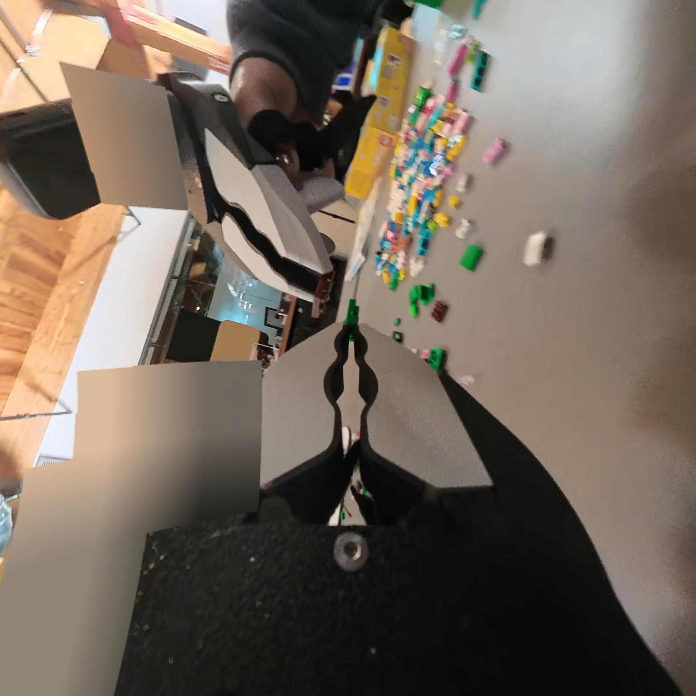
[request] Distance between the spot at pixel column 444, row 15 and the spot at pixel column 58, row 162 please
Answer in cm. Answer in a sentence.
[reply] That's roughly 54.7 centimetres.
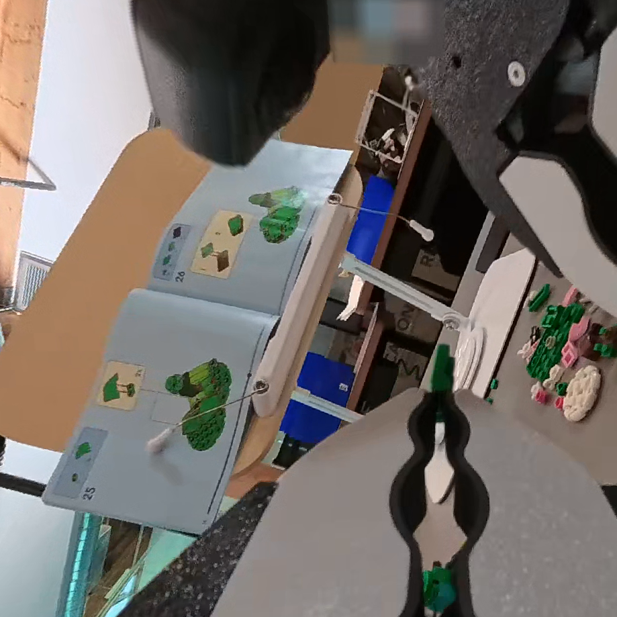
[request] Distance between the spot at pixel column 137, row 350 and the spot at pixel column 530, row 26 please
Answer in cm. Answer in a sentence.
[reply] That's roughly 39.3 centimetres.
